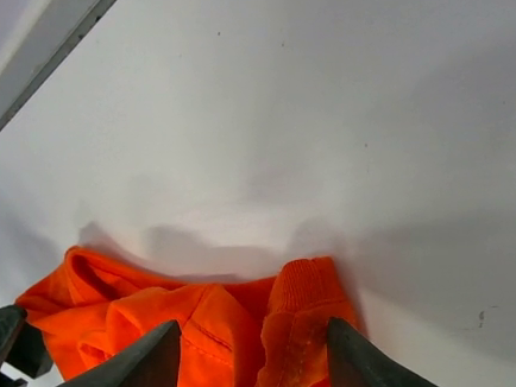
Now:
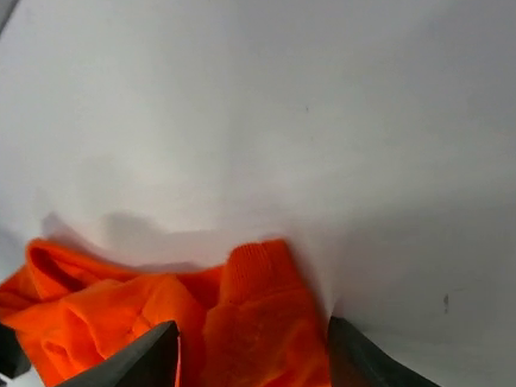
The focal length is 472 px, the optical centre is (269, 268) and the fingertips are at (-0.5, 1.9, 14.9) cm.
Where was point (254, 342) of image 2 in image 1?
[306, 346]
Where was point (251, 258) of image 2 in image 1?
[303, 272]
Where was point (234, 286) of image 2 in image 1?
[287, 296]
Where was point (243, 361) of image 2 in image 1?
[296, 363]
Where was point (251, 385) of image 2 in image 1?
[301, 385]
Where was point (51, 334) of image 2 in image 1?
[90, 336]
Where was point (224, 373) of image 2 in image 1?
[279, 373]
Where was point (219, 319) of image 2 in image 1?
[276, 325]
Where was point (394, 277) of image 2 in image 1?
[435, 293]
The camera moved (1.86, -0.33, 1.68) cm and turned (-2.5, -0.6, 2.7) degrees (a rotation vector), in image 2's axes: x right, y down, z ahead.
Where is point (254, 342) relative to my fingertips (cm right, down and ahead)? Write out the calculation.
Same point in image 1: (306, 346)
Lens distortion: small
Corrected for the turn = (306, 346) rotated by (2.5, 0.6, -2.7) degrees = (314, 323)
Shift in x = 314 − 254 = 60 px
Pixels from centre = 314 − 269 = 45 px
Depth = (focal length × move right − pixels from centre × move ahead) / shift = (472 × 1.86 − 45 × 1.68) / 60 = (877.92 − 75.6) / 60 = 802.32 / 60 = 13.4 cm
Right of the camera = (x − centre x) × depth / focal length = (254 − 269) × 13.4 / 472 = -0.4 cm
Down from the camera = (y − centre y) × depth / focal length = (342 − 268) × 13.4 / 472 = 2.1 cm
From the fingertips = (right, down, depth) − fingertips = (-0.4, 2.1, 13.4) − (-0.5, 1.9, 14.9) = (0.1, 0.2, -1.5) cm
Would closing now pinch that exact spot? maybe
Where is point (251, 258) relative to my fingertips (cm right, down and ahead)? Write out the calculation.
Same point in image 1: (303, 272)
Lens distortion: small
Corrected for the turn = (303, 272) rotated by (2.5, 0.6, -2.7) degrees = (308, 250)
Shift in x = 308 − 251 = 57 px
Pixels from centre = 308 − 269 = 39 px
Depth = (focal length × move right − pixels from centre × move ahead) / shift = (472 × 1.86 − 39 × 1.68) / 57 = (877.92 − 65.52) / 57 = 812.4 / 57 = 14.3 cm
Right of the camera = (x − centre x) × depth / focal length = (251 − 269) × 14.3 / 472 = -0.5 cm
Down from the camera = (y − centre y) × depth / focal length = (258 − 268) × 14.3 / 472 = -0.3 cm
From the fingertips = (right, down, depth) − fingertips = (-0.5, -0.3, 14.3) − (-0.5, 1.9, 14.9) = (0.0, -2.2, -0.6) cm
Would closing now pinch that exact spot? no
